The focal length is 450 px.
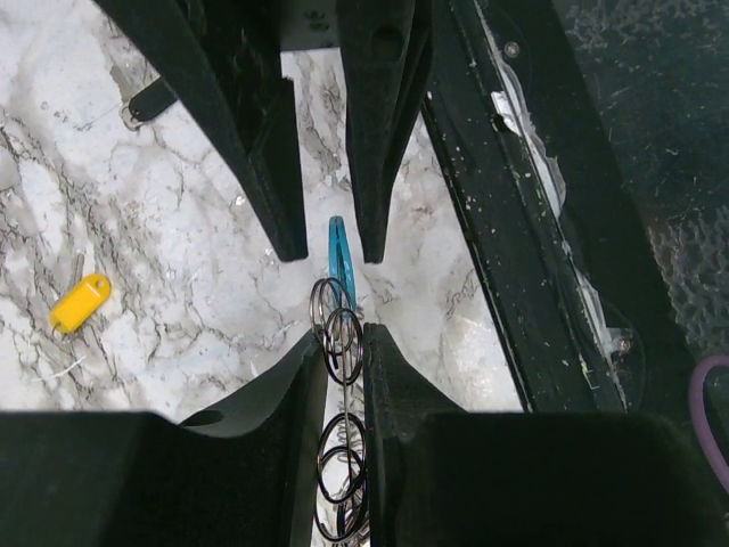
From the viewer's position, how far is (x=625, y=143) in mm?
342

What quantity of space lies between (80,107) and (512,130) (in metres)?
0.331

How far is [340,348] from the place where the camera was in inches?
5.19

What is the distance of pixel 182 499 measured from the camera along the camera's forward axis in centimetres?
3.8

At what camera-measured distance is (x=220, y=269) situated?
1.067 feet

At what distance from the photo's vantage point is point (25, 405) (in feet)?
1.021

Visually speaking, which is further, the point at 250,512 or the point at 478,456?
the point at 250,512

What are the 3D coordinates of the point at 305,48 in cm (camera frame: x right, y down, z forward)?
(-2.3, -8.4, 16.2)

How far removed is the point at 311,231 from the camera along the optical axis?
0.330m

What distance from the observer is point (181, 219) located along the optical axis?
0.329 meters

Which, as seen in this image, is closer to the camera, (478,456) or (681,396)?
(478,456)

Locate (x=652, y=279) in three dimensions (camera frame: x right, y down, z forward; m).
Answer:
(0.211, 0.000, 0.330)

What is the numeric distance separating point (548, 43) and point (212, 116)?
325mm

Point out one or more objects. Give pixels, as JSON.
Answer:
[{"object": "keyring", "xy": [341, 333]}]

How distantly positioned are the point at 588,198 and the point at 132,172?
1.126 feet

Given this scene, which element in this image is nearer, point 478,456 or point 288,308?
point 478,456

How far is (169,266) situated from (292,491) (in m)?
0.289

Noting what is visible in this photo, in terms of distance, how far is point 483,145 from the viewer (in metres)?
0.342
